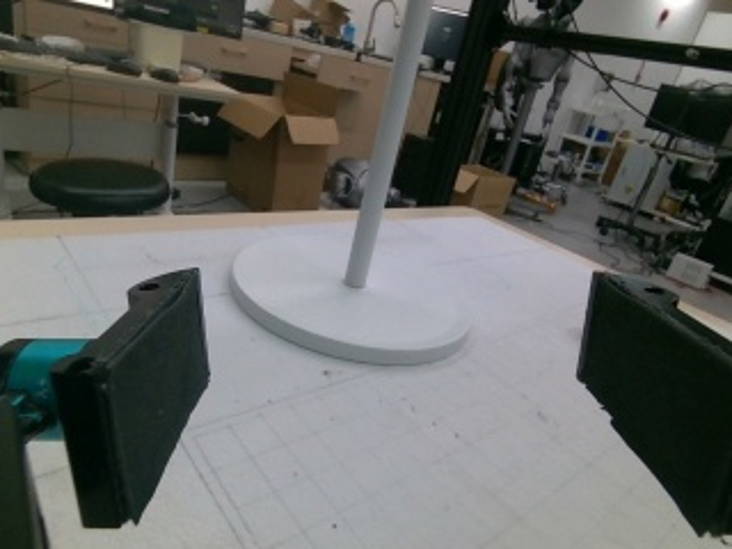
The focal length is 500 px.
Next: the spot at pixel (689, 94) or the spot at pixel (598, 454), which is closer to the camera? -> the spot at pixel (598, 454)
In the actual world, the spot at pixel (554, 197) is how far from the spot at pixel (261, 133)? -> 257 centimeters
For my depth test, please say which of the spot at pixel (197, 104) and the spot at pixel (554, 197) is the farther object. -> the spot at pixel (554, 197)
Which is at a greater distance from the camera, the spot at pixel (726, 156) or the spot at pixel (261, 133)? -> the spot at pixel (726, 156)
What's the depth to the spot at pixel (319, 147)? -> 238 centimeters
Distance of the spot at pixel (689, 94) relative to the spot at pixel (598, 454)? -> 393 centimeters
